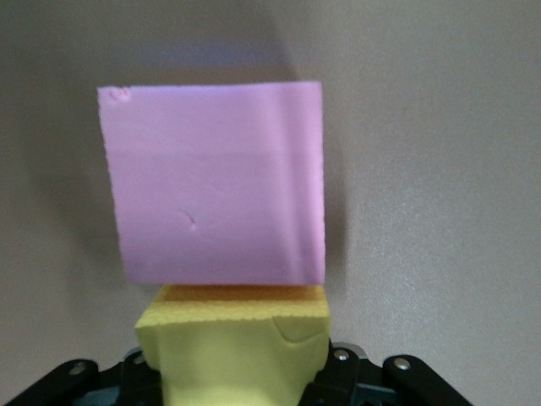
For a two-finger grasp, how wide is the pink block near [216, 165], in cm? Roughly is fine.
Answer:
6
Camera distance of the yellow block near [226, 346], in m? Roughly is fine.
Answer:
0.10
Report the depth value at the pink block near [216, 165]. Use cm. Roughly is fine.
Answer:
9
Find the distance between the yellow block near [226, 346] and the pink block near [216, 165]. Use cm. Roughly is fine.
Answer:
5
